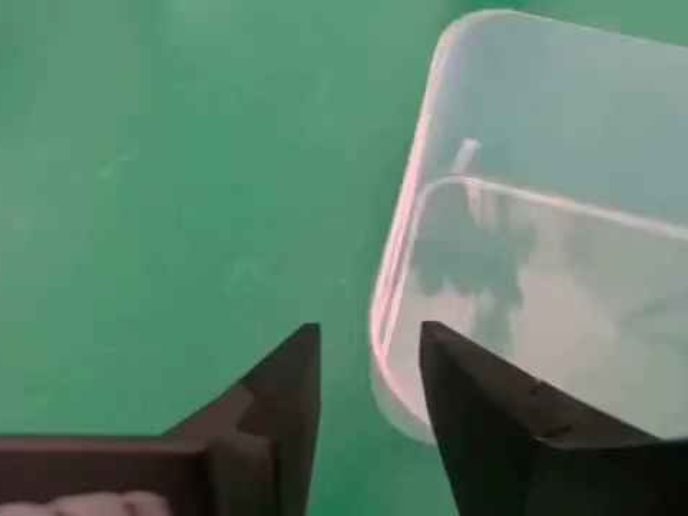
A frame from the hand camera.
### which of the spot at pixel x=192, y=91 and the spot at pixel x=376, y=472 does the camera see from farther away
The spot at pixel x=192, y=91

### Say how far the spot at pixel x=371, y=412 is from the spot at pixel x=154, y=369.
3.4 in

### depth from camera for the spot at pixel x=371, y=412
6.9 in

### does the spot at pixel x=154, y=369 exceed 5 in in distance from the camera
Yes

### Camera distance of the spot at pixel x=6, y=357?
6.8 in

